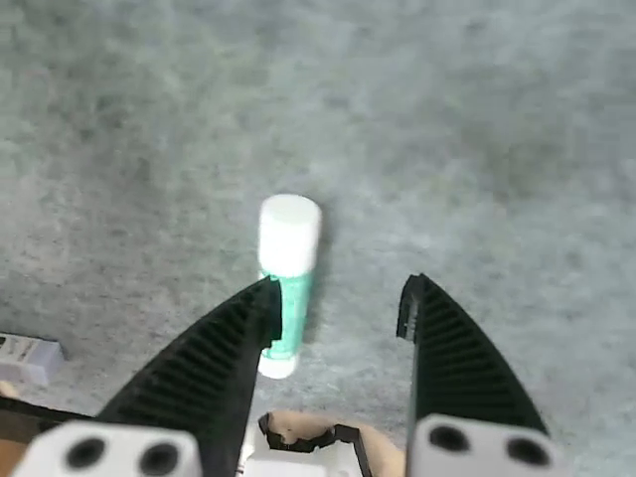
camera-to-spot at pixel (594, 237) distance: 154 mm
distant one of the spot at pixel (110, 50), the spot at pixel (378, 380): The spot at pixel (378, 380)
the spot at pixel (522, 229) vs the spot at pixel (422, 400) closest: The spot at pixel (422, 400)
